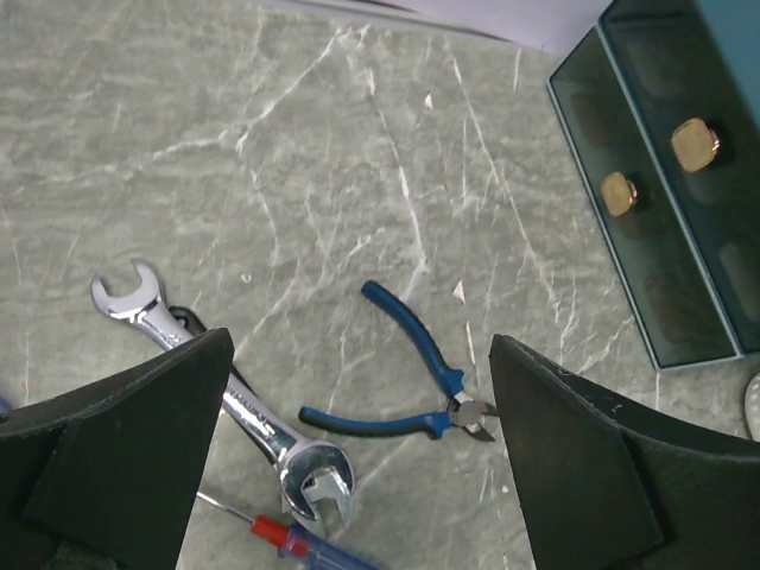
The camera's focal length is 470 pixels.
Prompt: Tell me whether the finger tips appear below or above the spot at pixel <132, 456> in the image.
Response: Above

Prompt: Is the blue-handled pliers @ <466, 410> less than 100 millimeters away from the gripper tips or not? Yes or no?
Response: No

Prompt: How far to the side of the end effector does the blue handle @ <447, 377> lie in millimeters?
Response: Right: 57 millimeters

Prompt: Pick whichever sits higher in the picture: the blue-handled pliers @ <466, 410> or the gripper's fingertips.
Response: The gripper's fingertips

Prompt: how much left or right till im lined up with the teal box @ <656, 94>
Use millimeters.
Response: Right: 241 millimeters

